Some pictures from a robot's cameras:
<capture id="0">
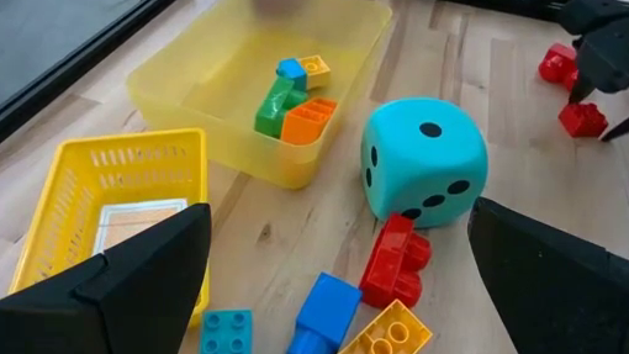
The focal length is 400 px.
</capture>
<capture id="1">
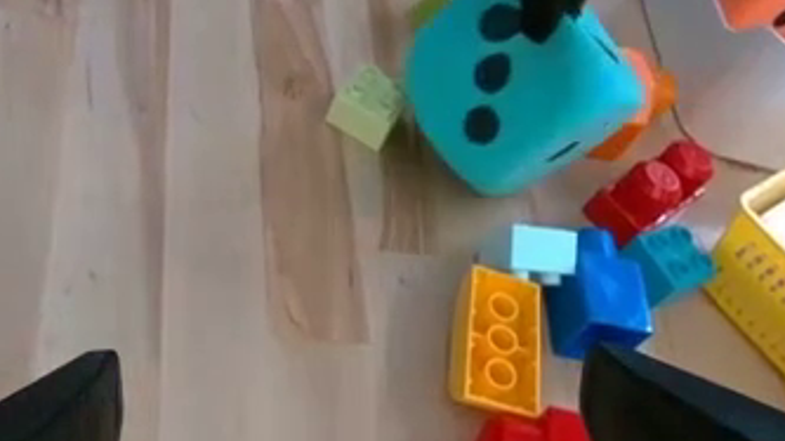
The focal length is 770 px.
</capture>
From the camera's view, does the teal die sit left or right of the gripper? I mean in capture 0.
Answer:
right
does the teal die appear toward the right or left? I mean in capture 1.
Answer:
right
